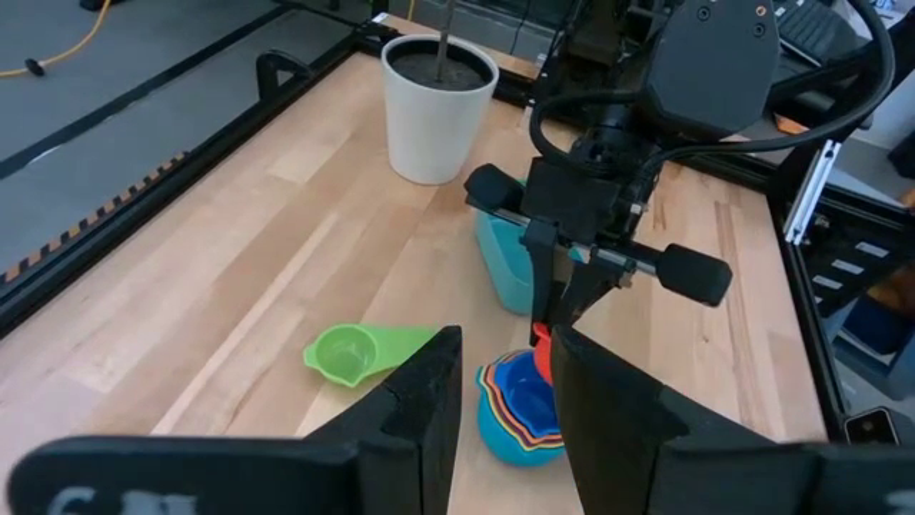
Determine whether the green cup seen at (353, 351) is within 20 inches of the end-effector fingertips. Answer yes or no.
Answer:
yes
